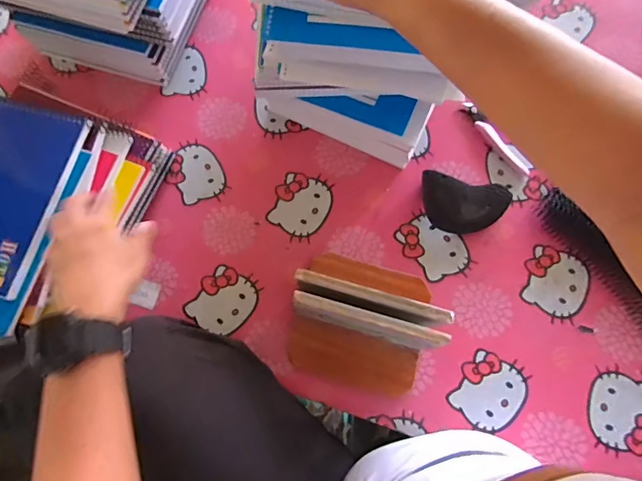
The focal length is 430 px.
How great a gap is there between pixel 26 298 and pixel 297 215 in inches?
11.91

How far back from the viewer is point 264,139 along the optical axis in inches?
22.37

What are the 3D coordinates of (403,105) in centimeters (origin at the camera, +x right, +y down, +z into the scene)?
(9.6, -16.0, 50.5)

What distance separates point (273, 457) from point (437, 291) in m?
0.255

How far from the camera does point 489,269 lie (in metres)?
0.525

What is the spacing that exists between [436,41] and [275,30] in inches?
7.00

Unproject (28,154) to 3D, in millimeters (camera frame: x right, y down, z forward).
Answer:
(-375, -111, 535)

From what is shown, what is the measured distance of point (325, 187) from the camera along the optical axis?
0.551m

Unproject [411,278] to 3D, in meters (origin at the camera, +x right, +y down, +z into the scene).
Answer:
(0.106, 0.044, 0.516)

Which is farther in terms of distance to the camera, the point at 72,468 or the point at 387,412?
the point at 387,412

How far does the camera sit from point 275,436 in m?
0.418

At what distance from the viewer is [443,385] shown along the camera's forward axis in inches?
19.56

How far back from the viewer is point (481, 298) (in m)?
0.517

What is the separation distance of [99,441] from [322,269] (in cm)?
29.0

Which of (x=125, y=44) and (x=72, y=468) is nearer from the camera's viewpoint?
(x=72, y=468)

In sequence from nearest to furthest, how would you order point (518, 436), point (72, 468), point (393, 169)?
point (72, 468) < point (518, 436) < point (393, 169)

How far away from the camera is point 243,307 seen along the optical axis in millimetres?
519

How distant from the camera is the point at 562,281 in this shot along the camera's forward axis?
52.1 cm

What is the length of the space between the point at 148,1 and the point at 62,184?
0.750 ft

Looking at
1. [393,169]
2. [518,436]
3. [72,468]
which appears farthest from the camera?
[393,169]

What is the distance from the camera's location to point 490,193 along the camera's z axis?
1.704 ft

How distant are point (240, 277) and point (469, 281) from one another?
27.6 cm

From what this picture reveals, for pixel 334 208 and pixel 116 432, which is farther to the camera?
pixel 334 208
